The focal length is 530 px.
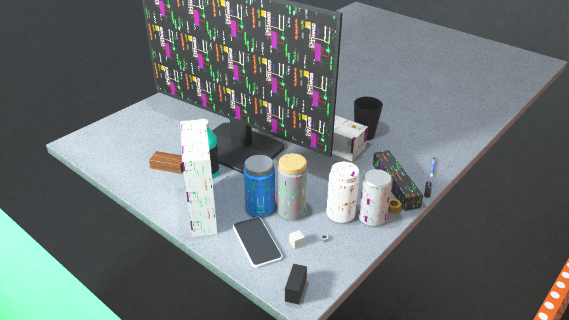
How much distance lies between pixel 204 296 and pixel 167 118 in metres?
0.751

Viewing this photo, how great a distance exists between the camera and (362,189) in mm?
1192

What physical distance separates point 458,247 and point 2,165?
7.207 ft

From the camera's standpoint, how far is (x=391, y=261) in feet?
7.015

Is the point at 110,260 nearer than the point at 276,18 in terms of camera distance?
No

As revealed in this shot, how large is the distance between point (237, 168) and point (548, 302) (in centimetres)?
82.4

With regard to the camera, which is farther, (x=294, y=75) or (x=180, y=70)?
(x=180, y=70)

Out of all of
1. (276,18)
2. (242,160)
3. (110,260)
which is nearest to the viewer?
(276,18)

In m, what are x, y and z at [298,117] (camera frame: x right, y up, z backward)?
(0.035, 0.102, -1.280)

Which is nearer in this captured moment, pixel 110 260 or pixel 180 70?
pixel 180 70

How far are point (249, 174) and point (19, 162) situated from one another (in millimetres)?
1929

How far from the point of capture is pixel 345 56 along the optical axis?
76.97 inches

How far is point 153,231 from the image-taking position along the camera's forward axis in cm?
226.6

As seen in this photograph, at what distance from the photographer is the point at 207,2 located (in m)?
1.260

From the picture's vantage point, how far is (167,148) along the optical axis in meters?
1.472

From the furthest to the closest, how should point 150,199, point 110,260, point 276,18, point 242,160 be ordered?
1. point 110,260
2. point 242,160
3. point 150,199
4. point 276,18

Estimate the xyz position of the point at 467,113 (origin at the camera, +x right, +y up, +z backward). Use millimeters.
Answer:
(564, 142, -1632)

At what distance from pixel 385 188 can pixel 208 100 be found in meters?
0.557

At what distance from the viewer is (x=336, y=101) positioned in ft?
5.528

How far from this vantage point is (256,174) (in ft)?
3.840

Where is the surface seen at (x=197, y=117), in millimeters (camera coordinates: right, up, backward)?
(-263, 130, -1605)

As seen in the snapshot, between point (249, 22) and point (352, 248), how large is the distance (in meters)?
0.564

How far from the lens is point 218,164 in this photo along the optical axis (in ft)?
4.463
